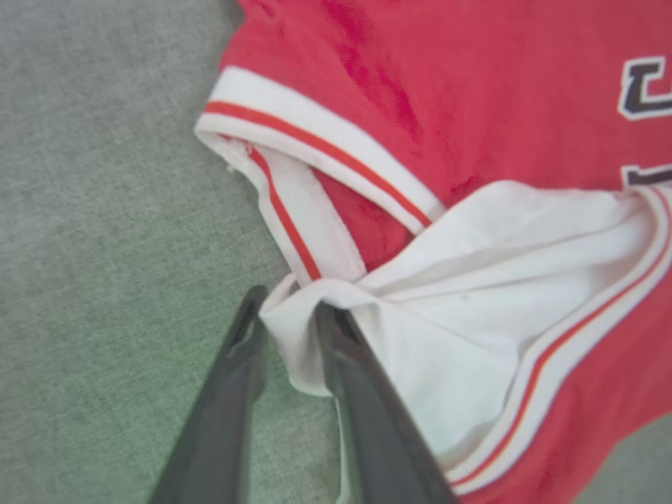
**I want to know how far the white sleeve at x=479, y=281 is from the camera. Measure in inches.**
5.1

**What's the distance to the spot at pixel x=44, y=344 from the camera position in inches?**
4.2

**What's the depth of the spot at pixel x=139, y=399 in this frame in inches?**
4.4

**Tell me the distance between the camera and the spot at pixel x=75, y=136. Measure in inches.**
4.4

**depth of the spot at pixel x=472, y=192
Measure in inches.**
5.3

